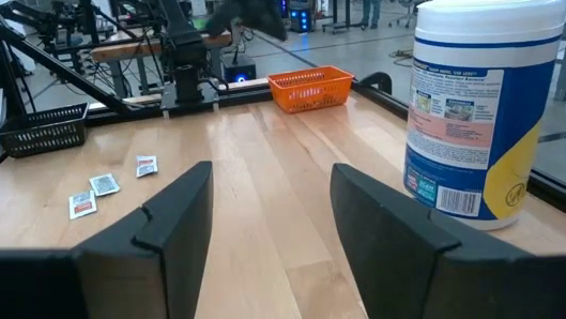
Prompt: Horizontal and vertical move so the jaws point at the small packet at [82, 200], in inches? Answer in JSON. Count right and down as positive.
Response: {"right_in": -8.6, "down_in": 7.7}

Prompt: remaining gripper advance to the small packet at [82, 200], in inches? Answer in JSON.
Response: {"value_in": 11.8}

